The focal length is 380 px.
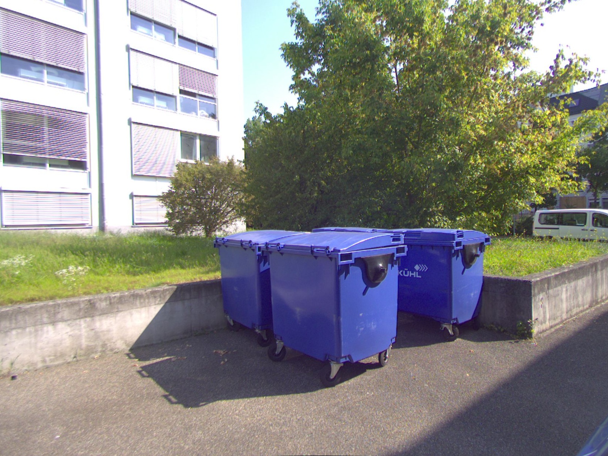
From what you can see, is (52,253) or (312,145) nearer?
(52,253)

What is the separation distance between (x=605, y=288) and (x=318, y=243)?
6.31 m

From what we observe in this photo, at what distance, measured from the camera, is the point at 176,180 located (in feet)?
45.5

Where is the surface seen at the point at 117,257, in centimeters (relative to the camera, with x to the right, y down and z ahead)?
(-373, 57, 775)

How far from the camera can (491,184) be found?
9302mm

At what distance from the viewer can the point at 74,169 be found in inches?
600

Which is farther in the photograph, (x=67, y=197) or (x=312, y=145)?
(x=67, y=197)

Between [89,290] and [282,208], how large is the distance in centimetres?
627

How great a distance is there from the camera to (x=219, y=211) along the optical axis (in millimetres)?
13998

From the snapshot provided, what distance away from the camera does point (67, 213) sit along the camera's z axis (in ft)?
49.1

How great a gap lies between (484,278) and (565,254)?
251 cm

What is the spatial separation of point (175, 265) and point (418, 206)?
5637 millimetres

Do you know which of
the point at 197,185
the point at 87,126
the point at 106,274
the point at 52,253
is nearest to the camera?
the point at 106,274

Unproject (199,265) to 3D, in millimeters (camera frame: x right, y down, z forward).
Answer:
(-1840, 644, 6782)

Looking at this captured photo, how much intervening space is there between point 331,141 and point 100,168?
1079cm

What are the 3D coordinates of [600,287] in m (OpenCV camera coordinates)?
(5.14, 0.99, 6.33)

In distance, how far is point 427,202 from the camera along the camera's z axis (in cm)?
889

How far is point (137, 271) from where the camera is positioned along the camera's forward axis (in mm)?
6218

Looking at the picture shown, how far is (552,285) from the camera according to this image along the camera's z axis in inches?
193

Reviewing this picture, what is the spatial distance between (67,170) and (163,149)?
12.9 feet

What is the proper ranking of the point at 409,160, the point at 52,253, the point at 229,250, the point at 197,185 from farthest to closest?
1. the point at 197,185
2. the point at 409,160
3. the point at 52,253
4. the point at 229,250

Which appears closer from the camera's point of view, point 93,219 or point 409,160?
point 409,160

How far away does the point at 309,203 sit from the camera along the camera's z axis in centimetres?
979
